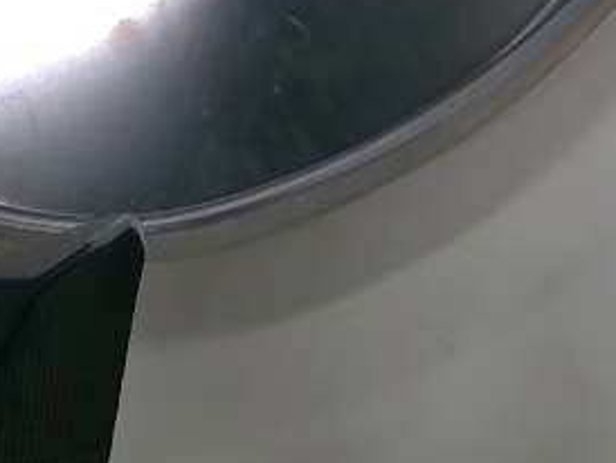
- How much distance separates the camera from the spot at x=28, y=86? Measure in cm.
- The camera is separated from the spot at x=28, y=86 by 15.7 cm.
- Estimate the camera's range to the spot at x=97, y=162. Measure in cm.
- The spot at x=97, y=162 appears at a camera distance of 15.4 cm.
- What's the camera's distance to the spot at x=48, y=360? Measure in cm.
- The photo places the spot at x=48, y=360 at a depth of 7.4 cm.
